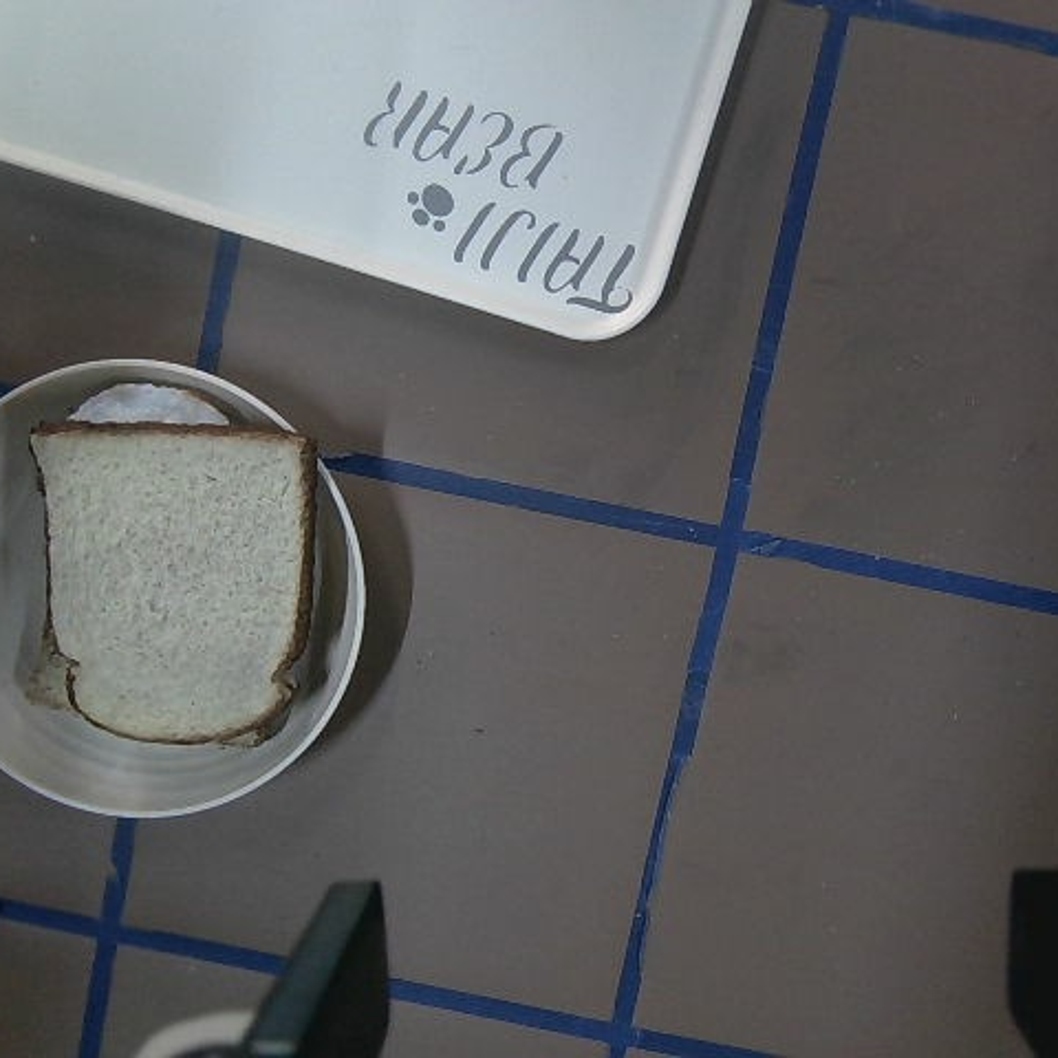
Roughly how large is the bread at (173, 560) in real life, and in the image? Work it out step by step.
Physical span ≈ 13.7 cm
Edge pixels: (173, 426), (173, 741)
Apparent span = 741 − 426 = 315 px
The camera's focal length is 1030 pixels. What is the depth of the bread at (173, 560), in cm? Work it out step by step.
Distance = focal length × physical span / apparent span = 1030 × 13.7 / 315 = 44.8 cm
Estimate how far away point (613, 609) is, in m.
0.46
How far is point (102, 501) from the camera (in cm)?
42.0
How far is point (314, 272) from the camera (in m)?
0.46
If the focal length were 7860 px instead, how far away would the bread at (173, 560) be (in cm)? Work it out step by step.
Distance = focal length × physical span / apparent span = 7860 × 13.7 / 315 = 341.8 cm
